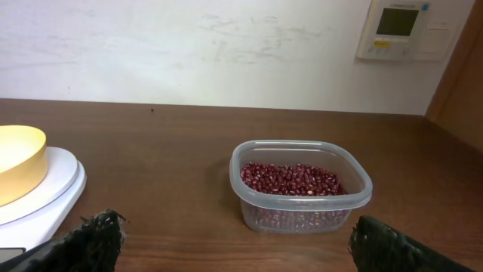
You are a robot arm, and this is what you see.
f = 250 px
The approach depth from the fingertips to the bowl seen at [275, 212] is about 137 mm.
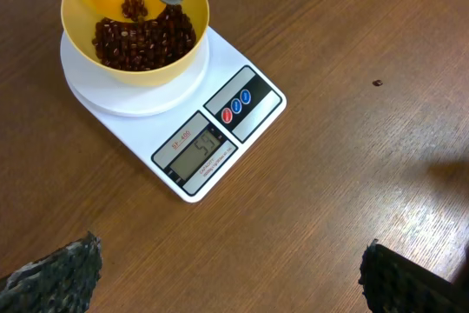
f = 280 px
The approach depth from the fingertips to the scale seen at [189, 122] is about 196 mm.
